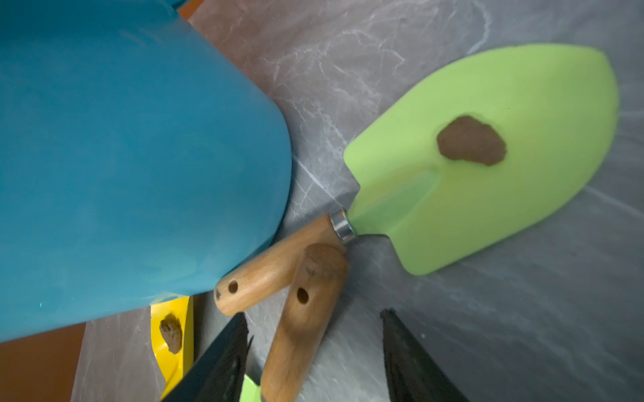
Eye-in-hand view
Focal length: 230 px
In this image, the depth of the spot at pixel (504, 60) is roughly nine centimetres.
In the real scene, the green trowel @ (252, 389) and the bucket @ (121, 156) are separated by fourteen centimetres, point to point.
The camera is separated from the spot at pixel (531, 155) by eight centimetres.
Judging by eye, the spot at pixel (416, 184) is ten centimetres from the camera.
Of the green trowel @ (252, 389) and the wooden handle @ (296, 313), the one with the larger depth is the green trowel.
Relative to the bucket @ (121, 156), the spot at pixel (145, 326) is further back by eighteen centimetres.
From the viewpoint of this photo, the spot at pixel (566, 267) is eight centimetres away.
The scene depth at the spot at pixel (231, 289) is thirteen centimetres.
